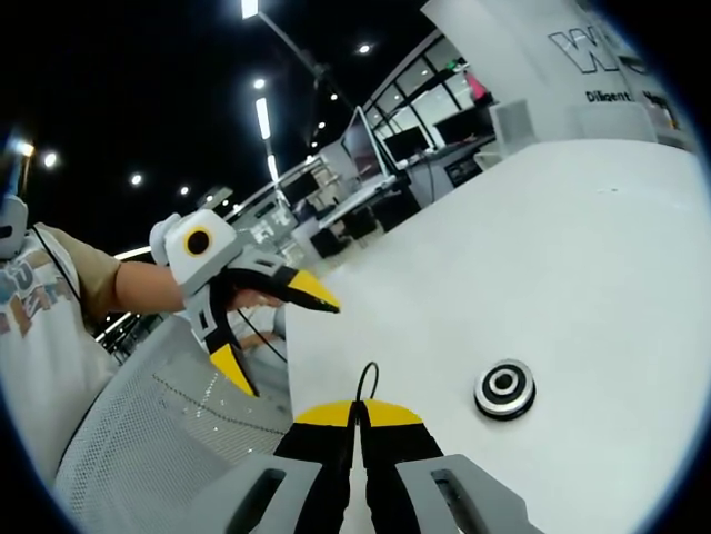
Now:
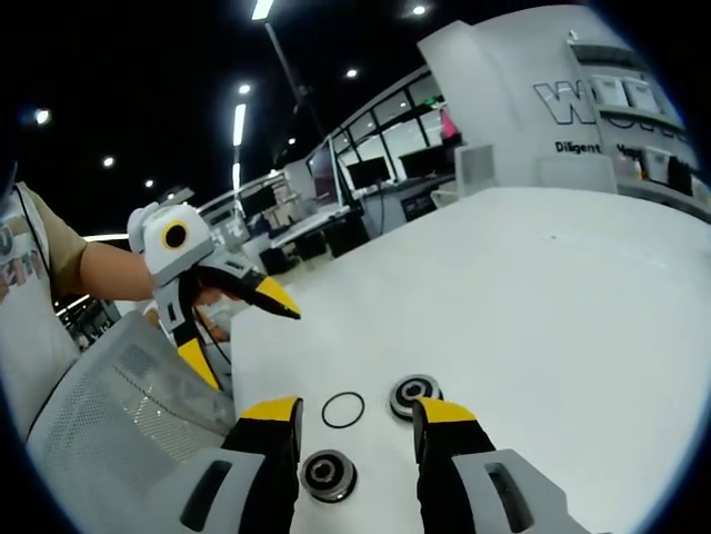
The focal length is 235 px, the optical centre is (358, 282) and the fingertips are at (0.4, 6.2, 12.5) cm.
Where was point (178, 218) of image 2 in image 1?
[198, 224]
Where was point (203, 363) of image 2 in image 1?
[237, 370]
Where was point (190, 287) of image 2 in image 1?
[223, 291]
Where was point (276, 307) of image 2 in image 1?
[312, 302]
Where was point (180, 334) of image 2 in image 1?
[212, 341]
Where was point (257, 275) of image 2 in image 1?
[289, 270]
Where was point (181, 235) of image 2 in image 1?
[204, 241]
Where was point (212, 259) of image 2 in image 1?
[242, 260]
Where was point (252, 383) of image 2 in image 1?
[308, 381]
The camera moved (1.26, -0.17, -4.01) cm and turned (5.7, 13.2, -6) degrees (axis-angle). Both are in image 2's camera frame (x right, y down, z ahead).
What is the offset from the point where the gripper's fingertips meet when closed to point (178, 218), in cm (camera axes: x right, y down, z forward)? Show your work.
Same point in image 1: (198, 224)
Lens distortion: too large to triangulate
Depth ~ 16.9 cm
Right of the camera ~ -17.1 cm
Down from the camera ~ -6.1 cm
Offset = (right, down, depth) - fingertips = (-17.1, -6.1, 16.9) - (0.4, 6.2, 12.5) = (-17.5, -12.3, 4.4) cm
Is that point where the fingertips would close? no
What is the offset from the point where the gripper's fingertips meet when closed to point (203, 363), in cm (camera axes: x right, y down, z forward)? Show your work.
Same point in image 1: (237, 370)
Lens distortion: too large to triangulate
Depth ~ 14.1 cm
Right of the camera ~ -11.6 cm
Down from the camera ~ 6.0 cm
Offset = (right, down, depth) - fingertips = (-11.6, 6.0, 14.1) - (0.4, 6.2, 12.5) = (-12.0, -0.2, 1.6) cm
Is that point where the fingertips would close? no
